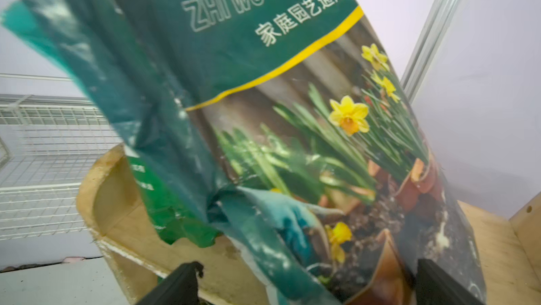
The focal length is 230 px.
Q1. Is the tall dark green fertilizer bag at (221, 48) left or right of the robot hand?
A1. With the gripper as reference, the tall dark green fertilizer bag at (221, 48) sits to the left.

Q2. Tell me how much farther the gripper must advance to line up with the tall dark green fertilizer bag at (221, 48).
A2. Projected onto the approach axis, the distance from the fingertips to the tall dark green fertilizer bag at (221, 48) comes to 4.3 cm.

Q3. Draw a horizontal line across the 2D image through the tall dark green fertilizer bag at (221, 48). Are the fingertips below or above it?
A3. The fingertips appear below the tall dark green fertilizer bag at (221, 48) in the 2D image.

